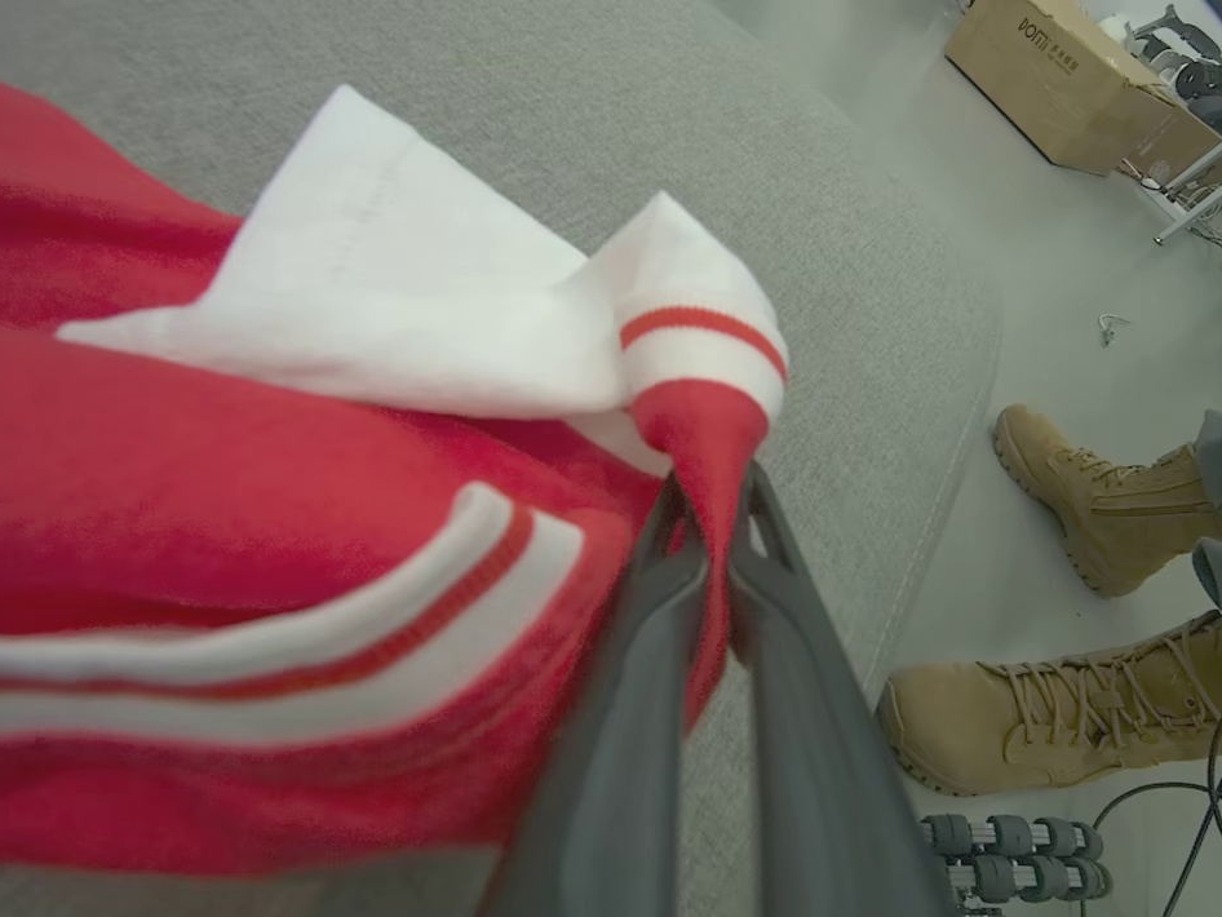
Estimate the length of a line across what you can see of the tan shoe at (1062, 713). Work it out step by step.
Physical size: about 10.5 cm
Endpoints: (1053, 662), (1075, 782)
Apparent size = sqrt((1075 - 1053)^2 + (782 - 662)^2) = 122 px
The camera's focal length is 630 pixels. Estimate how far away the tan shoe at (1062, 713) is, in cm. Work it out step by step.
Depth = focal length * physical size / apparent size = 630 * 10.5 / 122 = 54.2 cm
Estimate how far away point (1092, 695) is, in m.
0.56
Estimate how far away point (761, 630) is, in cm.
7.4
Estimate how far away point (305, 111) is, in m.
0.17
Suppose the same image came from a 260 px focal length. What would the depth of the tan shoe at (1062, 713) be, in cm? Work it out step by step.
Depth = focal length * physical size / apparent size = 260 * 10.5 / 122 = 22.4 cm
